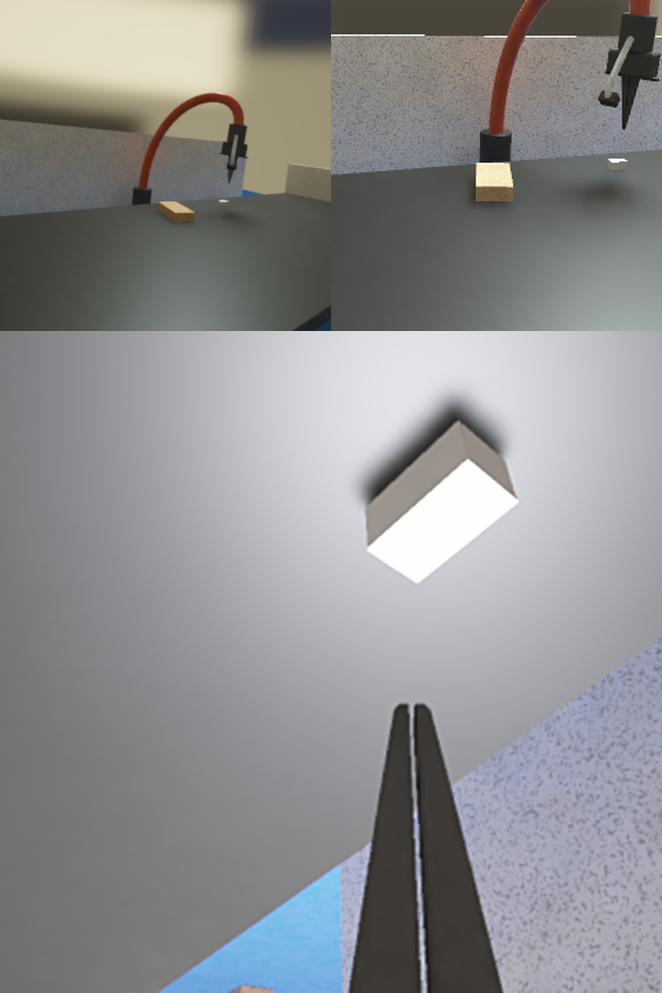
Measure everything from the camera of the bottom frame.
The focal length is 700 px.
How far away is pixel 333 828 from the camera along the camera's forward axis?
0.378 metres

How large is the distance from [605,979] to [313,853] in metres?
0.371

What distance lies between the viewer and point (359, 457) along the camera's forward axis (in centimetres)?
20.2

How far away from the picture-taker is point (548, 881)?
0.704 m

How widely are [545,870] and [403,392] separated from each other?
24.92 inches

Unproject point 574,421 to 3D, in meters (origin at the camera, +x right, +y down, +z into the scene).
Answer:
(0.069, -0.067, 0.194)

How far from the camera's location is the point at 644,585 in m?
0.242

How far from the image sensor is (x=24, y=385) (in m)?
0.186

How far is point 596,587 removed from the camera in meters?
0.243

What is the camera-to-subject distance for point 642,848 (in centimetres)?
62.2

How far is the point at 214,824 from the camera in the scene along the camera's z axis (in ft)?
1.222

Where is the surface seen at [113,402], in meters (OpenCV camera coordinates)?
(-0.058, -0.070, 0.190)

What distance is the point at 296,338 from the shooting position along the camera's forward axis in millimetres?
176

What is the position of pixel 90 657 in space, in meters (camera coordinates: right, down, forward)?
(-0.091, -0.002, 0.269)
